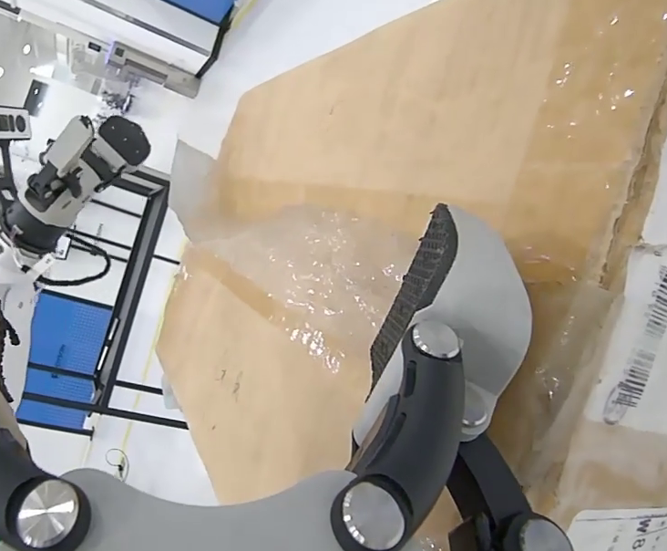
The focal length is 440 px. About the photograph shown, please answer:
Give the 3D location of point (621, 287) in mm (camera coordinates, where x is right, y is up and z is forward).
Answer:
(64, -3, 113)

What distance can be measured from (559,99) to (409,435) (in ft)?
0.335

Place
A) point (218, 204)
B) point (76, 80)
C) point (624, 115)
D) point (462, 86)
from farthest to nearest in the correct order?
1. point (76, 80)
2. point (218, 204)
3. point (462, 86)
4. point (624, 115)

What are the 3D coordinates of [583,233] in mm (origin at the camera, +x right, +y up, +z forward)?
(59, 10, 118)

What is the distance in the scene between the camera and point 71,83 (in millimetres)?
4431

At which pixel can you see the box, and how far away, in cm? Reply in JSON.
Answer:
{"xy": [449, 97], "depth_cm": 15.8}

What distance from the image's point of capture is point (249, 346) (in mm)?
236

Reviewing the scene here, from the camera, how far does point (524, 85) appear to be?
13.5 cm

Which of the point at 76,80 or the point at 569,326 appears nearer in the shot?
the point at 569,326

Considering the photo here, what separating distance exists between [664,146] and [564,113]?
2.5 centimetres

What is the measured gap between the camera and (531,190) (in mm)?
129

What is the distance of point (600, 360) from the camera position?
0.373 feet

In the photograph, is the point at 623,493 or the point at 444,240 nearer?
the point at 444,240

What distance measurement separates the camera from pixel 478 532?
3.43 inches

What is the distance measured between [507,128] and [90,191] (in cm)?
35.2

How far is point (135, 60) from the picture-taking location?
13.230 feet

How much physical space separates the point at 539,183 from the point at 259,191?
0.184 meters

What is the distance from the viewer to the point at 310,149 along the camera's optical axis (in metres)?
0.235
